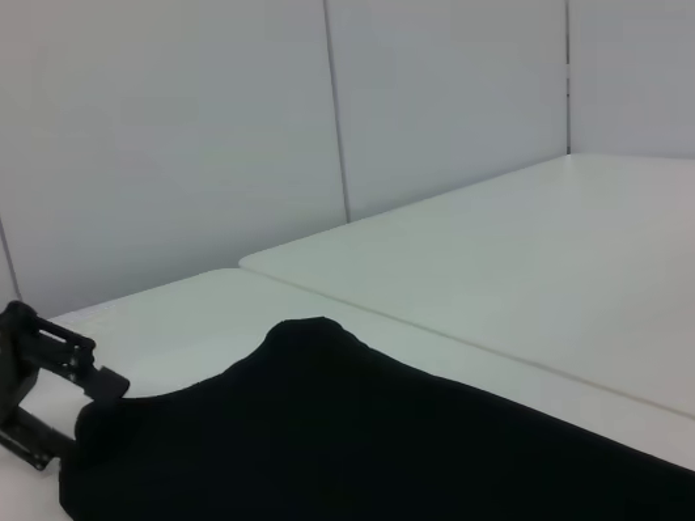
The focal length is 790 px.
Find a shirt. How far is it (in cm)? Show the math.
Position in the image: (388, 470)
Opposite edges: (72, 452), (641, 452)
Span in pixels = 641 - 72 = 569 px
Real span ≈ 32.3 cm
Distance from the camera = focal length * real span / span in pixels = 790 * 32.3 / 569 = 44.8 cm
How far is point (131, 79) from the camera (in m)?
0.818
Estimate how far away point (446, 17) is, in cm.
100.0
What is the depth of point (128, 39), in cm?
80.7
